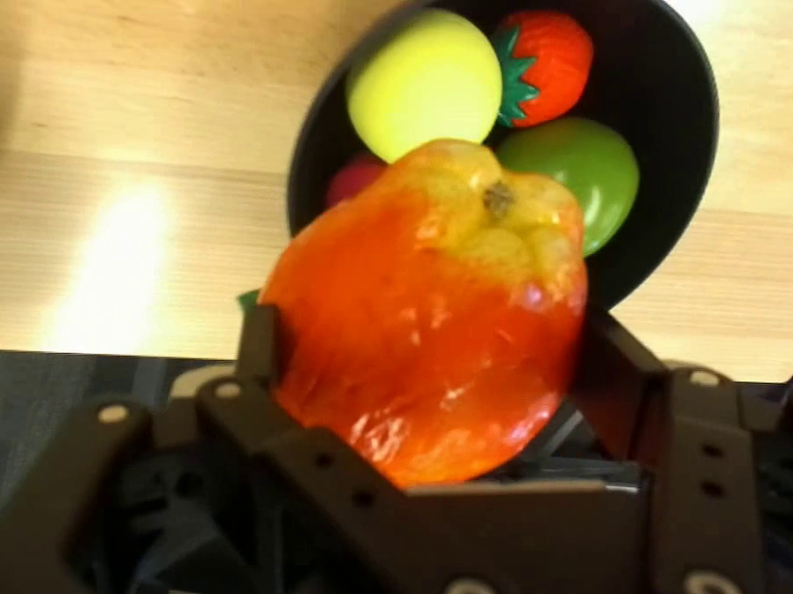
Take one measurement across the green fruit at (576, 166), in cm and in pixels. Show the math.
Physical size ~ 5.4 cm
Edge pixels: (540, 126), (625, 220)
Apparent size = sqrt((625 - 540)**2 + (220 - 126)**2) = 127 px
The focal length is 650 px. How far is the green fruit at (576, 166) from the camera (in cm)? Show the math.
Distance = focal length * physical size / apparent size = 650 * 5.4 / 127 = 27.6 cm
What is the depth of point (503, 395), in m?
0.136
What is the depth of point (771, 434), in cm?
11.0
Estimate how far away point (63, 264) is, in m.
0.341
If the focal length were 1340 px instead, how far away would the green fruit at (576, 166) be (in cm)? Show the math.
Distance = focal length * physical size / apparent size = 1340 * 5.4 / 127 = 57.0 cm
